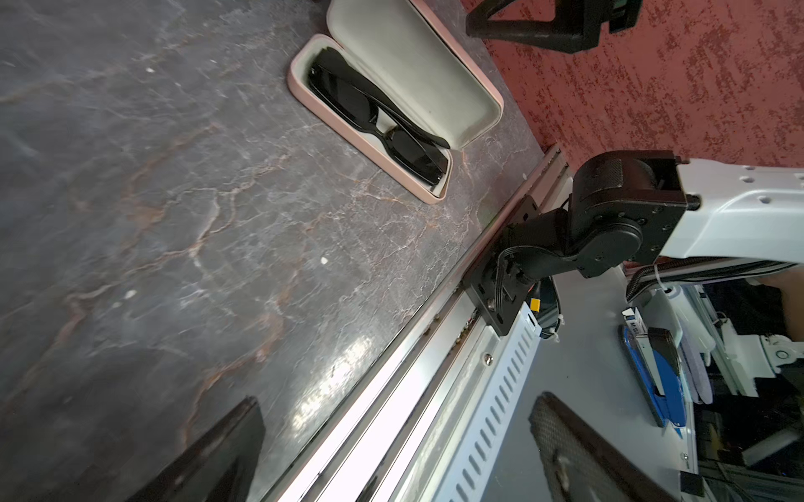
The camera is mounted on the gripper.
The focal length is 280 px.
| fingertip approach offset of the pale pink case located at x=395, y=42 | 239 millimetres. |
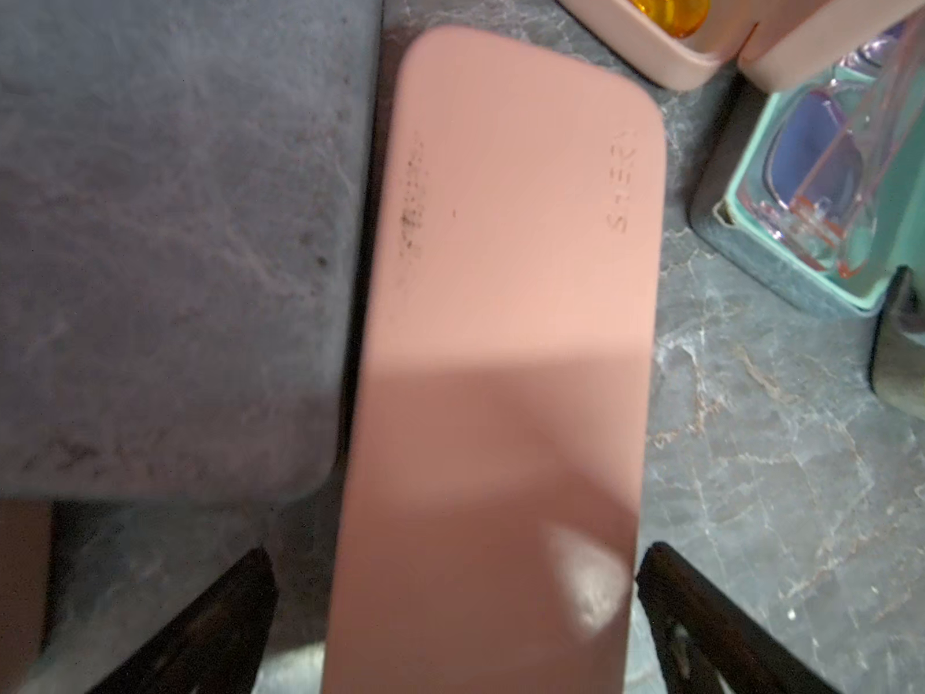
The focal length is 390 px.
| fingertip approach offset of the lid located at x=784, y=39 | 58 millimetres. |
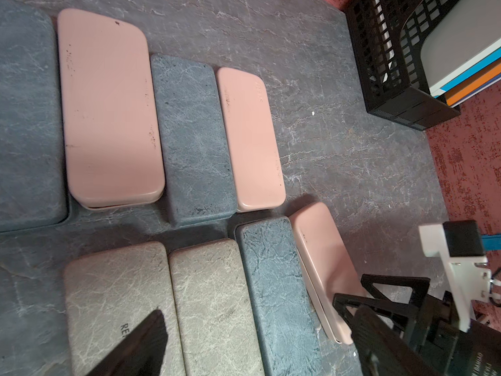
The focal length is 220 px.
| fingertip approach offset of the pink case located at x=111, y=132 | 124 millimetres. |
